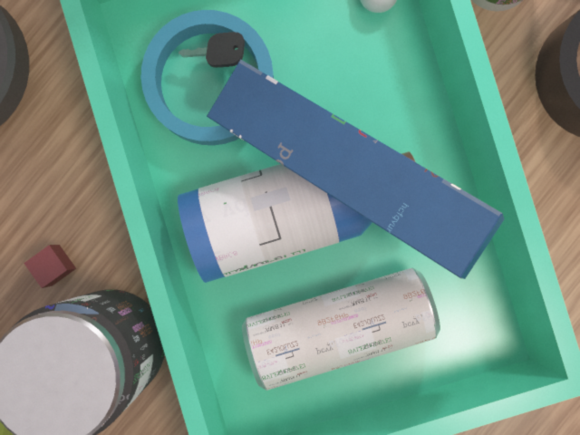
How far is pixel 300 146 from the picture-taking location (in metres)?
0.43

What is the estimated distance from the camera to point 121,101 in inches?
19.42

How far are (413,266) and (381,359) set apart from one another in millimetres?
74

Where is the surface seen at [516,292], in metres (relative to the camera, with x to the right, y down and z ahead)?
(0.166, 0.055, 0.501)

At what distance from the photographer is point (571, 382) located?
446mm

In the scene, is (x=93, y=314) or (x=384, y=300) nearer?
(x=93, y=314)

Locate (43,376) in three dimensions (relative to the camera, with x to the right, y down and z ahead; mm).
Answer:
(-140, 90, 387)

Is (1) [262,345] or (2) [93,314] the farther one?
(1) [262,345]

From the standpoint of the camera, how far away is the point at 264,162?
52.1 centimetres

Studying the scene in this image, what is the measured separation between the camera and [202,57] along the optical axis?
52.3 centimetres

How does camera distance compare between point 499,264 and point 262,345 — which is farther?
point 499,264

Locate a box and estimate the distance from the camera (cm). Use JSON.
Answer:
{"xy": [357, 169], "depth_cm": 41.2}

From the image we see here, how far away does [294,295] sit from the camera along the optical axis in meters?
0.52

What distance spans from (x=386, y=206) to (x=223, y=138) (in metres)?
0.15

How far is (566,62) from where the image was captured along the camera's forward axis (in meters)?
0.48

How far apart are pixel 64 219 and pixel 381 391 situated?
275mm

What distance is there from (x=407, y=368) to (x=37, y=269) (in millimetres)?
285

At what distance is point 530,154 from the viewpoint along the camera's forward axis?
52.5 centimetres
